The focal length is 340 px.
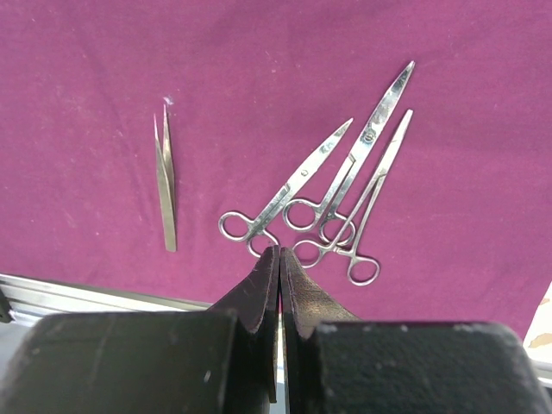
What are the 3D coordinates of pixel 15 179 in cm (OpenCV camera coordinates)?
(-23.7, -2.9, 29.7)

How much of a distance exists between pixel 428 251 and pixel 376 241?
38 mm

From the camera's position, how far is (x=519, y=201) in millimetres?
211

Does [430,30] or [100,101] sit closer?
[430,30]

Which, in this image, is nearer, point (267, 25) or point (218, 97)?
point (267, 25)

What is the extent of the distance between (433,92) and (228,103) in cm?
12.3

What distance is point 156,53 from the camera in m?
0.208

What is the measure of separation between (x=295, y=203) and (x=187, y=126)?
93 millimetres

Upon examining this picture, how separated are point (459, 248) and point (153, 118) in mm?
232

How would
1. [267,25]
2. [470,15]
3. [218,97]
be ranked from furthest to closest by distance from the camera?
[218,97] → [267,25] → [470,15]

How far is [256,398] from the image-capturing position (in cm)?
6.1

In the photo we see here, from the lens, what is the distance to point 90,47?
0.707 ft

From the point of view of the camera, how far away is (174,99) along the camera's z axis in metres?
0.223

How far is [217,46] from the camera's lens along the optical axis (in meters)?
0.199

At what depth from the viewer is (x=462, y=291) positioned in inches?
10.21

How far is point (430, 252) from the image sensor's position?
24.6 centimetres

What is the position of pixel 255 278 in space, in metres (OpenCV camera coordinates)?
(-0.008, 0.020, 0.104)

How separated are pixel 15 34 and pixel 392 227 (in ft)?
0.936

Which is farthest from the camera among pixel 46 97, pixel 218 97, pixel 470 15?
pixel 46 97

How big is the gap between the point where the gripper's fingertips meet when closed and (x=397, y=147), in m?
0.109

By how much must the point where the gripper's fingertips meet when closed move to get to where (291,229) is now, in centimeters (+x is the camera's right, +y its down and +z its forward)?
(0.8, -0.4, 11.2)

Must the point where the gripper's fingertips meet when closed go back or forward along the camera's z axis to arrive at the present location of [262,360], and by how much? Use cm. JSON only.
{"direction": "back", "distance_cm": 10.0}

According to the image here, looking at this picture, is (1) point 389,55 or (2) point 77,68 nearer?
(1) point 389,55

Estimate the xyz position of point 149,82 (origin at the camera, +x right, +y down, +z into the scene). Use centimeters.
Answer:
(-8.7, -8.5, 22.0)

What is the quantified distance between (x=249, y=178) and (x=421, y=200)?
0.390 ft

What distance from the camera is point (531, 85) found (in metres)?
0.176

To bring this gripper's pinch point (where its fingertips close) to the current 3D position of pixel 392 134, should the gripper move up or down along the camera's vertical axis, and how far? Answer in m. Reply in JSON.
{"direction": "up", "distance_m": 0.066}
